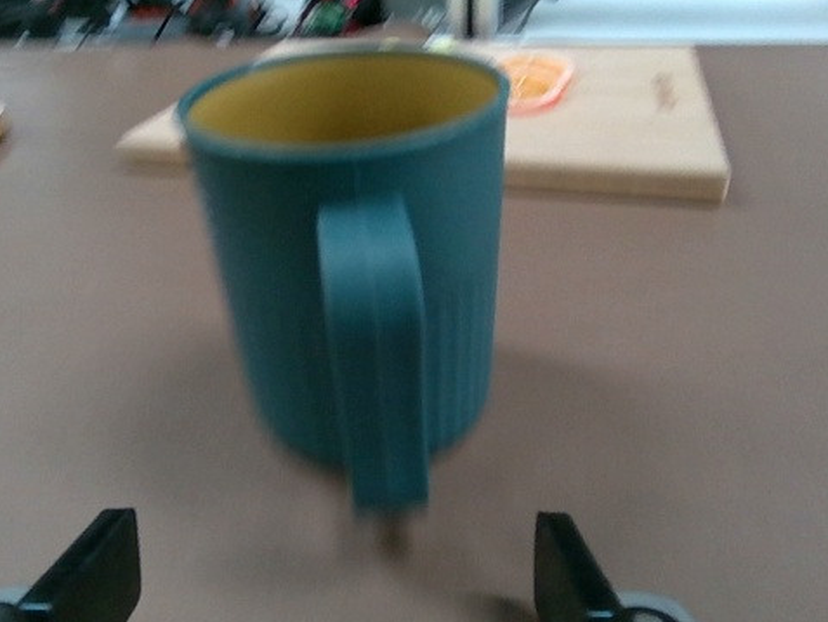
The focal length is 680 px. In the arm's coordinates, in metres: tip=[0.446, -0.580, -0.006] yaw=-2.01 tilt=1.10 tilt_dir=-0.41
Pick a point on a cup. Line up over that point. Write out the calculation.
Cup: pixel (349, 256)
Where the gripper would land: (338, 559)
Offset right in the picture ≈ 0.011 m
Offset up in the picture ≈ 0.005 m
Picture right, in the arm's axes = (cos(yaw), sin(yaw)) = (cos(-2.01), sin(-2.01)) = (-0.425, -0.905)
Picture up, in the arm's axes = (-sin(yaw), cos(yaw)) = (0.905, -0.425)
Move = offset right × picture right + offset up × picture up = 0.011 × (-0.425, -0.905) + 0.005 × (0.905, -0.425) = (0.000, -0.012) m
Goal = tip + move = (0.446, -0.580) + (0.000, -0.012) = (0.446, -0.592) m
Length of the move = √(0.000² + (-0.012)²) = 0.012 m
Lined up to begin with (within 0.02 m)? 0.012 < 0.02, so yes
